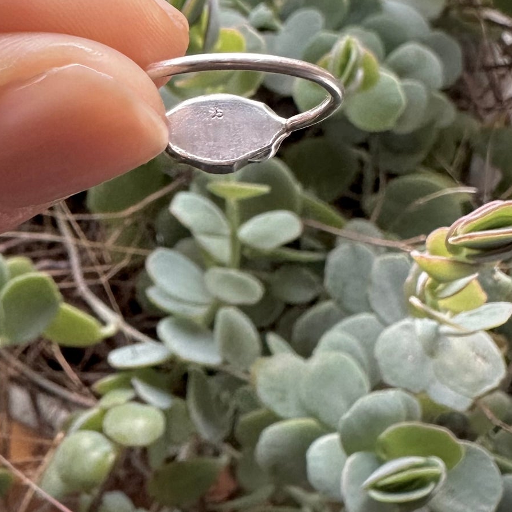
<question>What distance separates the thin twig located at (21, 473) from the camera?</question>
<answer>It's roughly 196 mm from the lens.</answer>
